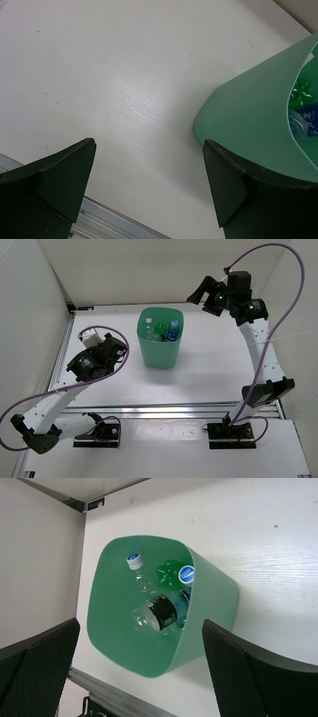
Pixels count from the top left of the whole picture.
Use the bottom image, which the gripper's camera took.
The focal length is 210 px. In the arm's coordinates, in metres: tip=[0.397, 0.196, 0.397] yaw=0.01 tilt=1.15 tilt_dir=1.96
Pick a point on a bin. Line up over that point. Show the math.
Bin: pixel (208, 607)
Where the gripper would land: (258, 624)
Offset right in the image ≈ -0.028 m
Offset up in the image ≈ 0.024 m
Image right, in the arm's axes = (cos(yaw), sin(yaw)) = (cos(0.01), sin(0.01)) = (1.000, 0.010)
Image up, in the arm's axes = (-sin(yaw), cos(yaw)) = (-0.010, 1.000)
Move = offset right · image right + offset up · image up = -0.028 · (1.000, 0.010) + 0.024 · (-0.010, 1.000) = (-0.028, 0.024) m
Target = tip + move = (0.397, 0.196) + (-0.028, 0.024) = (0.369, 0.220) m
Length of the move = √((-0.028)² + 0.024²) = 0.037 m
Lined up before the move (within 0.02 m)? 0.037 ≥ 0.02, so no
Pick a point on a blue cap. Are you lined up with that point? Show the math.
Blue cap: pixel (186, 574)
Where the gripper would land: (258, 624)
Offset right in the image ≈ -0.056 m
Offset up in the image ≈ 0.077 m
Image right, in the arm's axes = (cos(yaw), sin(yaw)) = (cos(0.01), sin(0.01)) = (1.000, 0.010)
Image up, in the arm's axes = (-sin(yaw), cos(yaw)) = (-0.010, 1.000)
Move = offset right · image right + offset up · image up = -0.056 · (1.000, 0.010) + 0.077 · (-0.010, 1.000) = (-0.057, 0.076) m
Target = tip + move = (0.397, 0.196) + (-0.057, 0.076) = (0.340, 0.272) m
Length of the move = √((-0.057)² + 0.076²) = 0.095 m
Lined up (within 0.02 m)? 0.095 ≥ 0.02, so no
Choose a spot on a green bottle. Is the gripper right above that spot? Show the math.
Green bottle: pixel (168, 571)
Where the gripper would land: (258, 624)
Offset right in the image ≈ -0.117 m
Offset up in the image ≈ 0.099 m
Image right, in the arm's axes = (cos(yaw), sin(yaw)) = (cos(0.01), sin(0.01)) = (1.000, 0.010)
Image up, in the arm's axes = (-sin(yaw), cos(yaw)) = (-0.010, 1.000)
Move = offset right · image right + offset up · image up = -0.117 · (1.000, 0.010) + 0.099 · (-0.010, 1.000) = (-0.118, 0.098) m
Target = tip + move = (0.397, 0.196) + (-0.118, 0.098) = (0.279, 0.294) m
Length of the move = √((-0.118)² + 0.098²) = 0.153 m
Lined up (within 0.02 m)? 0.153 ≥ 0.02, so no
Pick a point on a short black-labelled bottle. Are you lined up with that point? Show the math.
Short black-labelled bottle: pixel (161, 613)
Where the gripper would land: (258, 624)
Offset right in the image ≈ -0.127 m
Offset up in the image ≈ 0.018 m
Image right, in the arm's axes = (cos(yaw), sin(yaw)) = (cos(0.01), sin(0.01)) = (1.000, 0.010)
Image up, in the arm's axes = (-sin(yaw), cos(yaw)) = (-0.010, 1.000)
Move = offset right · image right + offset up · image up = -0.127 · (1.000, 0.010) + 0.018 · (-0.010, 1.000) = (-0.127, 0.017) m
Target = tip + move = (0.397, 0.196) + (-0.127, 0.017) = (0.270, 0.213) m
Length of the move = √((-0.127)² + 0.017²) = 0.128 m
Lined up (within 0.02 m)? 0.128 ≥ 0.02, so no
